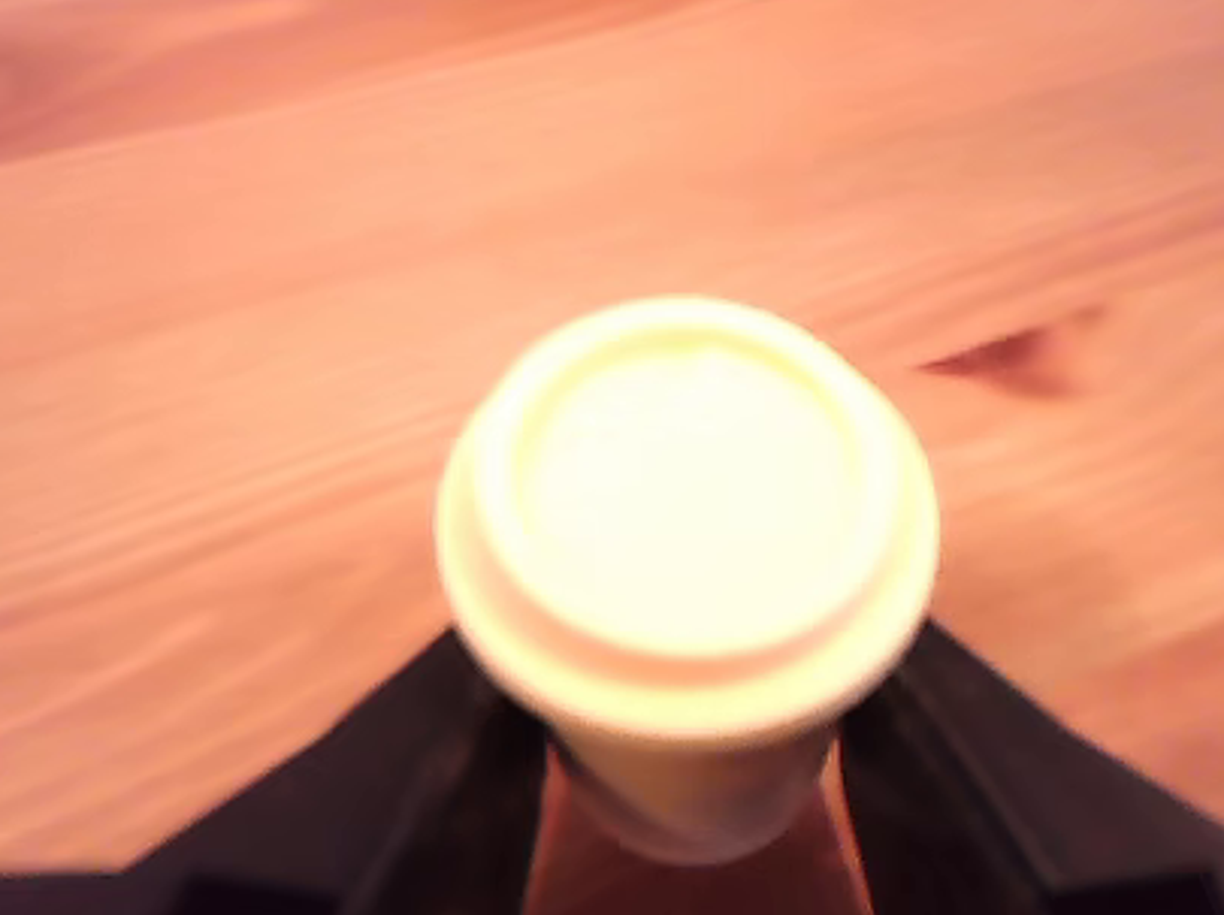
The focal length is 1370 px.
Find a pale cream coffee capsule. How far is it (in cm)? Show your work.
Location: (690, 520)
Opposite edges: (557, 732), (815, 342)
Size in the image = sqrt((815 - 557)^2 + (732 - 342)^2) = 468 px
Actual size ≈ 3.2 cm
Distance from the camera = focal length * actual size / size in the image = 1370 * 3.2 / 468 = 9.4 cm
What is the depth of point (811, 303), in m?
0.192
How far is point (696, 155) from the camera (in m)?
0.219
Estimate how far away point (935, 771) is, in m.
0.092
